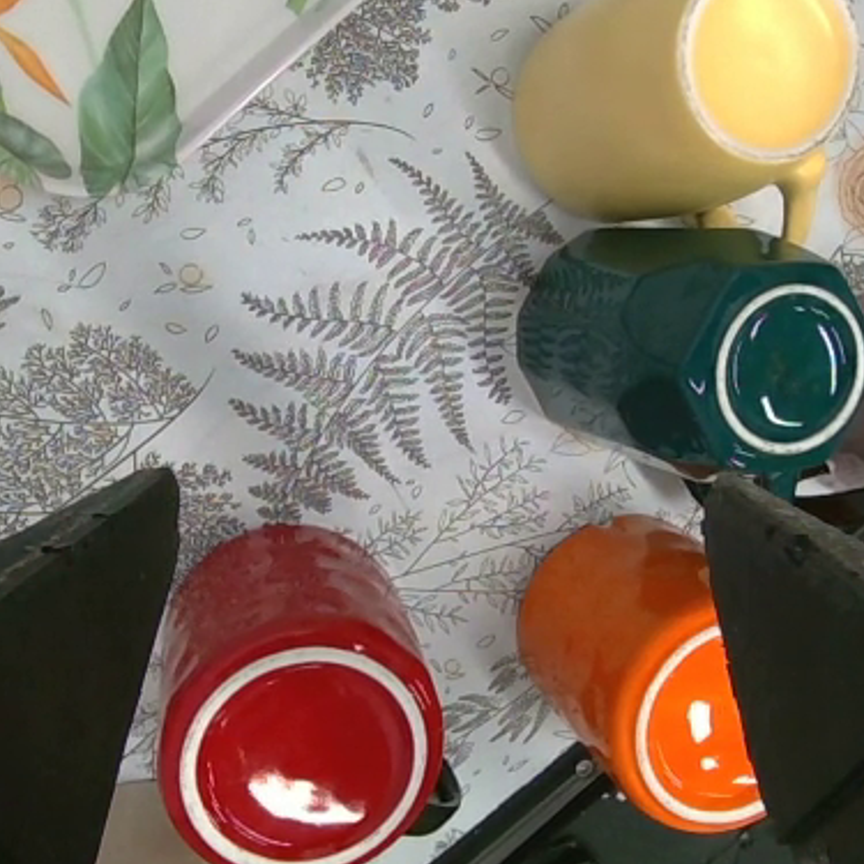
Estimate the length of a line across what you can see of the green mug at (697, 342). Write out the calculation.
Physical size ≈ 7.4 cm
Endpoints: (649, 460), (744, 228)
Size in pixels = √((744 − 649)² + (460 − 228)²) = 251 px
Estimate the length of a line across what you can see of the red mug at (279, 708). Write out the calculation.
Physical size ≈ 7.7 cm
Endpoints: (159, 753), (420, 656)
Size in pixels = √((420 − 159)² + (753 − 656)²) = 278 px
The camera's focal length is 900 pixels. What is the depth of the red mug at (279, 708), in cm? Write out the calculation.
Distance = focal length × physical size ÷ size in pixels = 900 × 7.7 ÷ 278 = 24.9 cm
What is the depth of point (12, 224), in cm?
29.5
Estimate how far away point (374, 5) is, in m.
0.312
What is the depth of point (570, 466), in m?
0.353
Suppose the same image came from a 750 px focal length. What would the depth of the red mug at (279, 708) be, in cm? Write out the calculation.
Distance = focal length × physical size ÷ size in pixels = 750 × 7.7 ÷ 278 = 20.8 cm
